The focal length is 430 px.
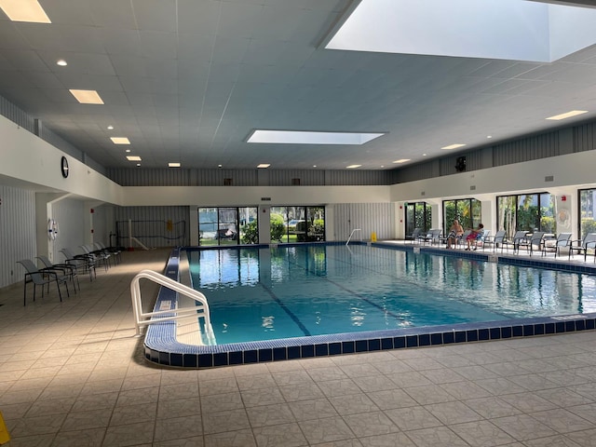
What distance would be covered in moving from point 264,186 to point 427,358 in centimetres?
1701

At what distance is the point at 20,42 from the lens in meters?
5.40

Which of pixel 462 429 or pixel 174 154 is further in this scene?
pixel 174 154

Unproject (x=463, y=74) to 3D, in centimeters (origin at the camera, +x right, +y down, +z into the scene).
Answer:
(270, -243, 710)

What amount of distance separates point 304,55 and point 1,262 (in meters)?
6.61

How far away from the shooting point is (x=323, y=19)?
4980 mm

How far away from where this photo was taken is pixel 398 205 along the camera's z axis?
22.7 meters

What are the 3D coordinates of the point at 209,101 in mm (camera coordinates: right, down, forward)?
(-1688, -2331, 8328)

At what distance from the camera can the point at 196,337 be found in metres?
5.10

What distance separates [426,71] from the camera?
22.5ft

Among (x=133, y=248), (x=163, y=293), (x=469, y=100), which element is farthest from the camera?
(x=133, y=248)

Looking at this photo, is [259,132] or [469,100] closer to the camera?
[469,100]

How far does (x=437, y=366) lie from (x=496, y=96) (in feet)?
22.1

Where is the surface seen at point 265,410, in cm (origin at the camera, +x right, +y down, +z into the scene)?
(-20, 119, 276)

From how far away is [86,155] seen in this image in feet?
48.9

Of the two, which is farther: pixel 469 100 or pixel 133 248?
pixel 133 248

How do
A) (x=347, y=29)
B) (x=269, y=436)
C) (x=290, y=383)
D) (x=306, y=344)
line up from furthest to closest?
(x=347, y=29)
(x=306, y=344)
(x=290, y=383)
(x=269, y=436)

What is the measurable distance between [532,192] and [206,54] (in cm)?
1279

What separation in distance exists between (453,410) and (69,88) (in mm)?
7504

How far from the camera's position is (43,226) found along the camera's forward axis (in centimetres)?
982

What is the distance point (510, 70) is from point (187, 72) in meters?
5.07

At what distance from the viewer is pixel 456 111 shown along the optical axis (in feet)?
31.8

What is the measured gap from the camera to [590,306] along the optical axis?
6.44 meters
